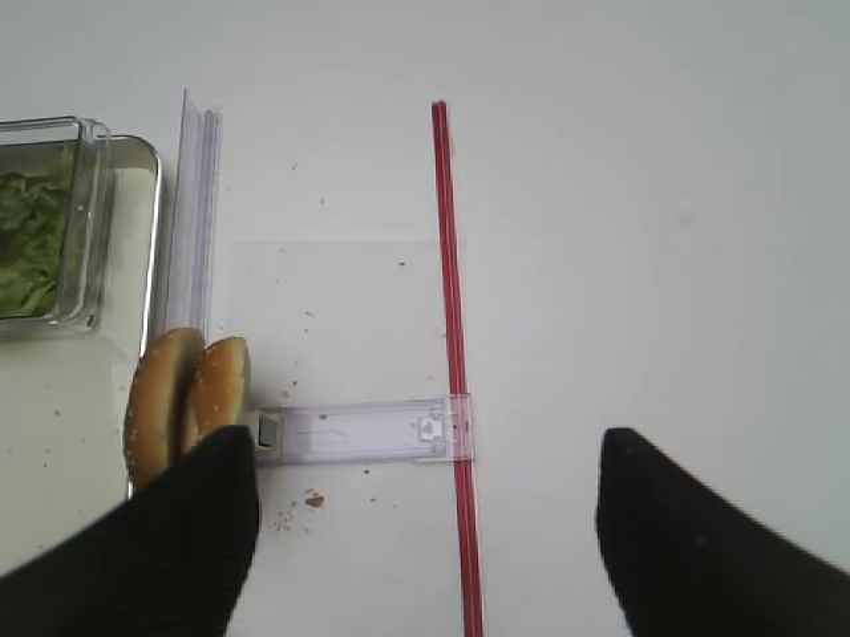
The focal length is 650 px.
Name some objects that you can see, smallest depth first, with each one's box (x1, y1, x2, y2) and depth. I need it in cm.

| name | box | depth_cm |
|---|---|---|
| bread bun | [124, 328, 205, 488] | 30.7 |
| bread bun | [181, 337, 251, 454] | 31.7 |
| clear plastic strip | [255, 395, 473, 466] | 38.6 |
| white tray | [0, 137, 163, 573] | 40.1 |
| green lettuce | [0, 153, 72, 317] | 41.9 |
| clear plastic container | [0, 117, 112, 338] | 42.3 |
| clear plastic strip | [163, 92, 222, 333] | 44.0 |

